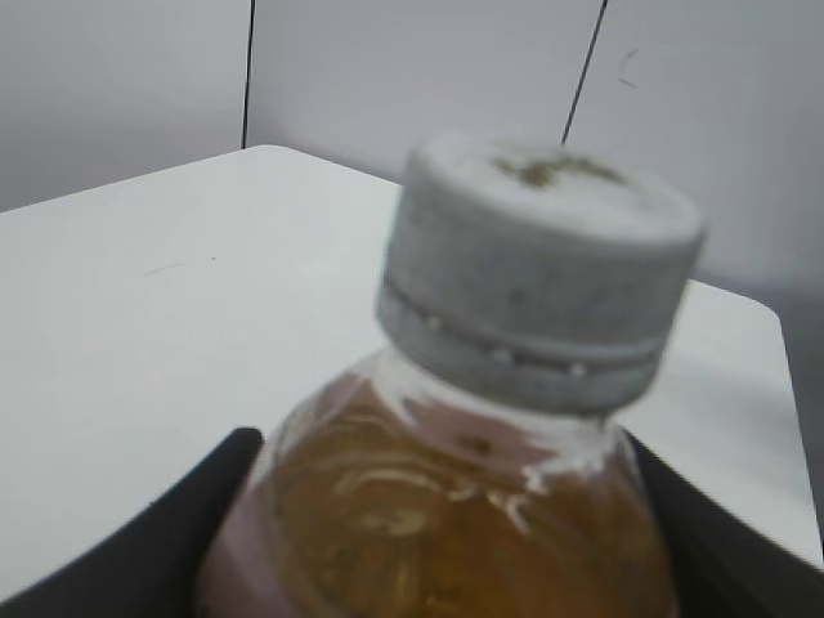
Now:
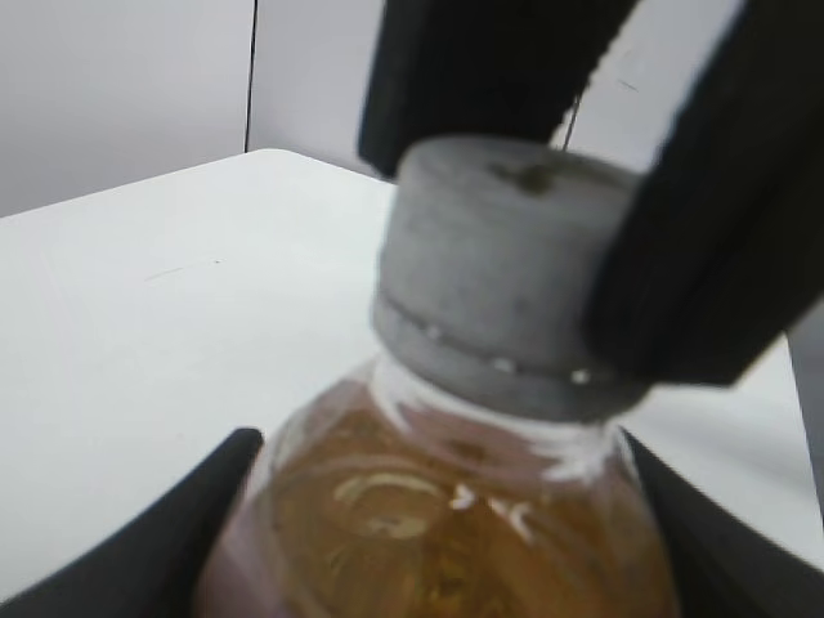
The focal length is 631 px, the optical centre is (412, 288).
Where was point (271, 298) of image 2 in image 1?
[272, 295]
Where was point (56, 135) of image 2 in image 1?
[53, 132]
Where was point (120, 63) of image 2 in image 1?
[118, 60]
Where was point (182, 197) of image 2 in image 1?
[181, 194]
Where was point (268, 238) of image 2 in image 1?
[268, 235]
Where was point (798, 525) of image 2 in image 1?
[800, 521]
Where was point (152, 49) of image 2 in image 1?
[150, 45]
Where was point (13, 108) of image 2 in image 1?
[11, 105]
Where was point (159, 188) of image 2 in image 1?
[157, 185]
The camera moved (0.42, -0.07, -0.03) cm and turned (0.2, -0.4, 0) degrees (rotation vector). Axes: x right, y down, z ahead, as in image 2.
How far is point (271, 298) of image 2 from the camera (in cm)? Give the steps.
Same point in image 1: (272, 295)
Lens distortion: small
Corrected for the turn = (272, 295) rotated by (-0.2, 0.4, 0) degrees = (277, 297)
Disparity in x = 277 − 271 = 6 px, too small to triangulate
Depth by eye ≈ 46.0 cm
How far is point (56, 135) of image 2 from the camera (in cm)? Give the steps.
Same point in image 1: (53, 132)
Lens distortion: small
Corrected for the turn = (53, 132) rotated by (-0.2, 0.4, 0) degrees = (59, 135)
Disparity in x = 59 − 56 = 3 px, too small to triangulate
Depth by eye ≈ 61.6 cm
